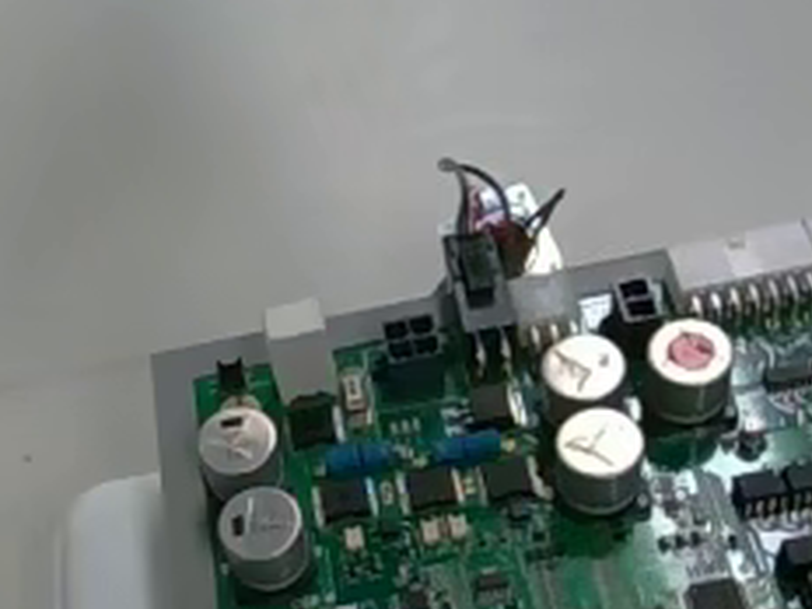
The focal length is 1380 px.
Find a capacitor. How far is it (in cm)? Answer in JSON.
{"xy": [593, 460], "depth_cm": 28.1}
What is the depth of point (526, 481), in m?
0.297
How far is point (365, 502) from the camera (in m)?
0.302
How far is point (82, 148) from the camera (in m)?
0.598
